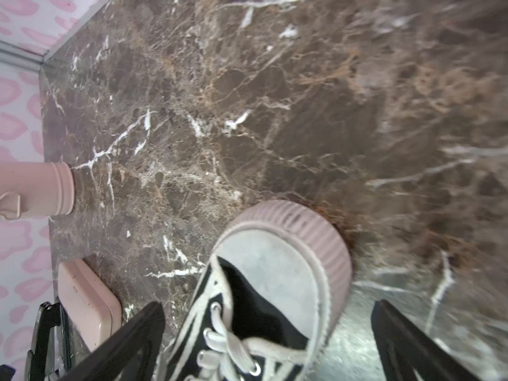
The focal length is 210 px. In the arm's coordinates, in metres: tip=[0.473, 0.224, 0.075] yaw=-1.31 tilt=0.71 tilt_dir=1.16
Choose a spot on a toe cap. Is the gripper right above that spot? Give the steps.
Toe cap: pixel (270, 264)
Spot straight below the gripper: (287, 292)
Error right in the image ≈ -0.010 m
Error up in the image ≈ 0.012 m
Image right, in the arm's axes = (cos(yaw), sin(yaw)) = (cos(-1.31), sin(-1.31)) = (0.258, -0.966)
Image up, in the arm's axes = (-sin(yaw), cos(yaw)) = (0.966, 0.258)
Move = error right × image right + error up × image up = -0.010 × (0.258, -0.966) + 0.012 × (0.966, 0.258) = (0.009, 0.013) m
Goal = tip + move = (0.473, 0.224) + (0.009, 0.013) = (0.482, 0.237) m
Distance to move = √(0.009² + 0.013²) = 0.016 m
Lined up (within 0.02 m)? 0.016 < 0.02, so yes
